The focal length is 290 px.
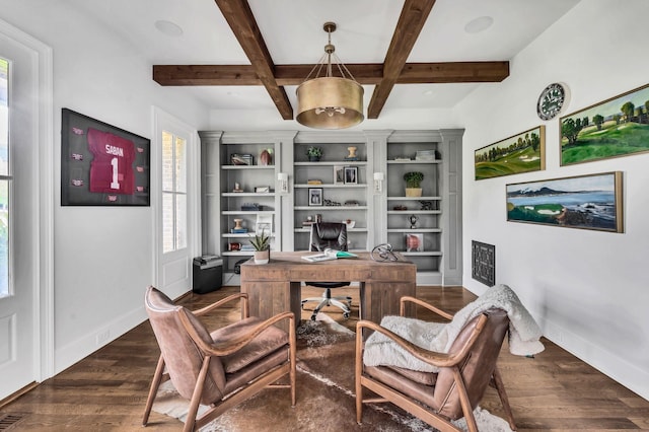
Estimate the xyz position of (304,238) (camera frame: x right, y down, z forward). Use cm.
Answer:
(-34, 39, 495)

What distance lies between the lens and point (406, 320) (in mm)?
2020

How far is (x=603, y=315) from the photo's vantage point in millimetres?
2184

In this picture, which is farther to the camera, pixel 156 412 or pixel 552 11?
pixel 552 11

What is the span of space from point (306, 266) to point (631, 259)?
234cm

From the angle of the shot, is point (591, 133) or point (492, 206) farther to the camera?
point (492, 206)

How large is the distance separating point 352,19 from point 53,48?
236 centimetres

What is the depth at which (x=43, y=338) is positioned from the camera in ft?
6.82

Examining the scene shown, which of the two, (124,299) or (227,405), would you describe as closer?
(227,405)

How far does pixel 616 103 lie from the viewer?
207cm

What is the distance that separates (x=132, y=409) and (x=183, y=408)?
320 mm

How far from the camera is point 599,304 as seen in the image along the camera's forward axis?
2215 millimetres

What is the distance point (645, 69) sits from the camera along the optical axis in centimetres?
190

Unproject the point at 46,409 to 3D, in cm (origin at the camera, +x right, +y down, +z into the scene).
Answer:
(-175, 121, 181)

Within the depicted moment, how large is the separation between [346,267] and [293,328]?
84 cm

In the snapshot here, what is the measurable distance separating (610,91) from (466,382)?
7.72ft

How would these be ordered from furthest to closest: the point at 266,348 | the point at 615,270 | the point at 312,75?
the point at 312,75, the point at 615,270, the point at 266,348

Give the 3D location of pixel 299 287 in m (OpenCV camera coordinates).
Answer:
(-0.26, 0.75, 3.01)

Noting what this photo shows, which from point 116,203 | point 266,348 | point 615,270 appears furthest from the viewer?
point 116,203

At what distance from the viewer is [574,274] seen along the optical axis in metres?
2.44

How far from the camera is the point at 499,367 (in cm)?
229

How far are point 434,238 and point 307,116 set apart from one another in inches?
140

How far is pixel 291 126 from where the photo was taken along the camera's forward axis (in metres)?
4.86
